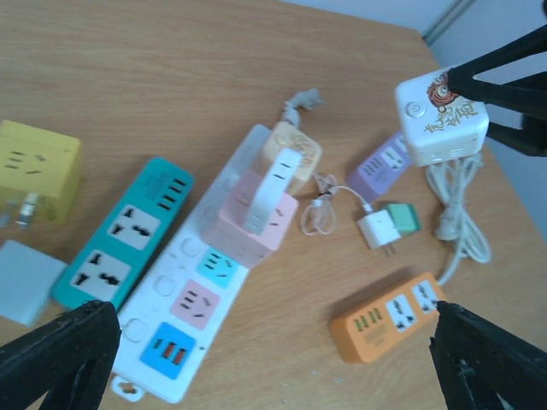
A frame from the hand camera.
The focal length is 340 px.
Is the adapter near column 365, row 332 located at a straight-line distance of at most 10 cm from the gripper's fingertips? Return a boolean.
Answer:
false
As seen in the frame, should the yellow cube near column 40, row 160 be carried up or down to reach the adapter?
Answer:
down
Determine whether the yellow cube near column 40, row 160 must be displaced right or left in the image frame to align with the gripper.
Answer:
right
